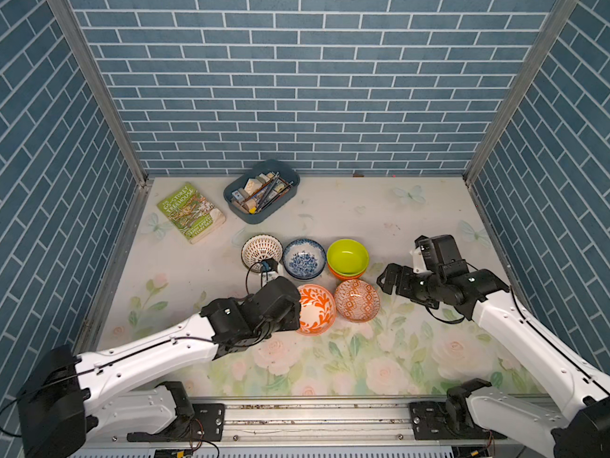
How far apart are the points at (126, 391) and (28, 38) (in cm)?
75.5
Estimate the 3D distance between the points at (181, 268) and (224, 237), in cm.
15.3
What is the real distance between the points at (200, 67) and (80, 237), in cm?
55.9
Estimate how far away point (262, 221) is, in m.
1.101
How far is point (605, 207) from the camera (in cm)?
73.3
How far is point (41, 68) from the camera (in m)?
0.782
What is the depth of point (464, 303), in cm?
57.8
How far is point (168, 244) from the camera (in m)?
1.058
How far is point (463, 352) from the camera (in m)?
0.852
